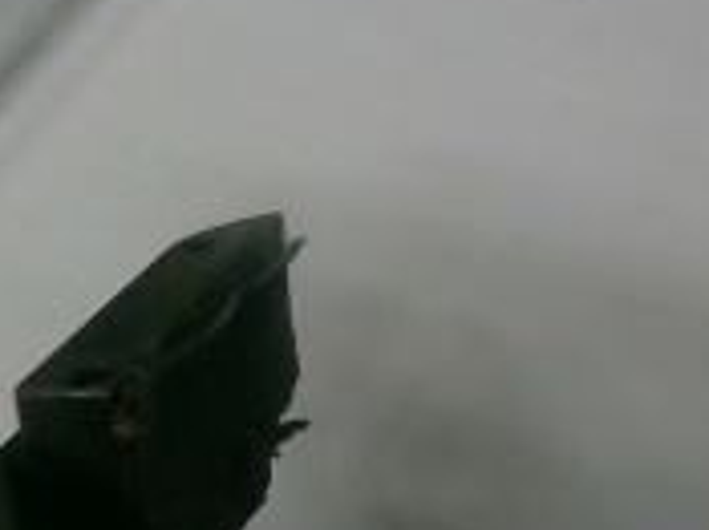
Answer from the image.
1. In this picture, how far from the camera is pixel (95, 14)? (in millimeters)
181
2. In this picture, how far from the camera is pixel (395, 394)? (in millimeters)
124
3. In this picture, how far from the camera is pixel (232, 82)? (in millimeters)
164
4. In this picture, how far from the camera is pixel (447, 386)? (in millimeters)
124
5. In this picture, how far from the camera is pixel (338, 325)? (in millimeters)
132
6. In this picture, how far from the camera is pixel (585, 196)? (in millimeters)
137
